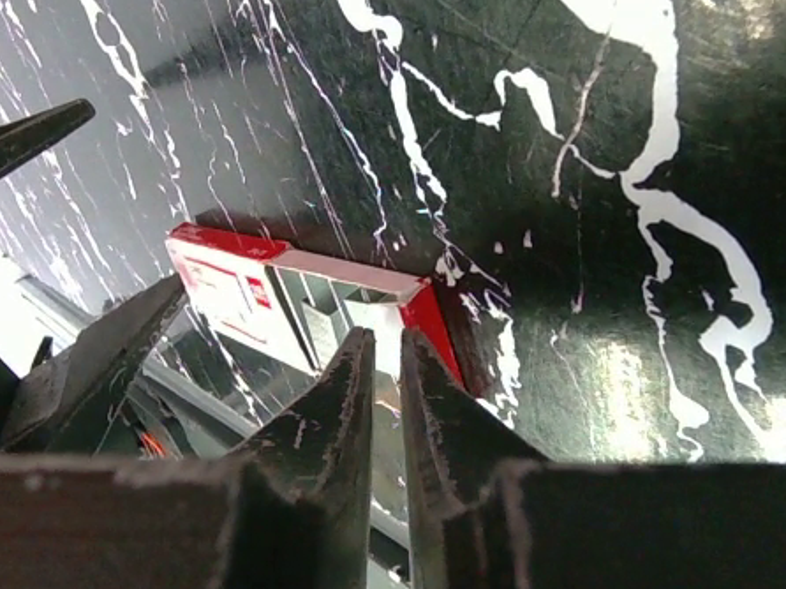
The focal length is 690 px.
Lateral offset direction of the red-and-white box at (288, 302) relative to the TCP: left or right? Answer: Hmm, left.
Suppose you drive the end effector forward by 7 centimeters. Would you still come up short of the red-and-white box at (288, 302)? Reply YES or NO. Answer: NO
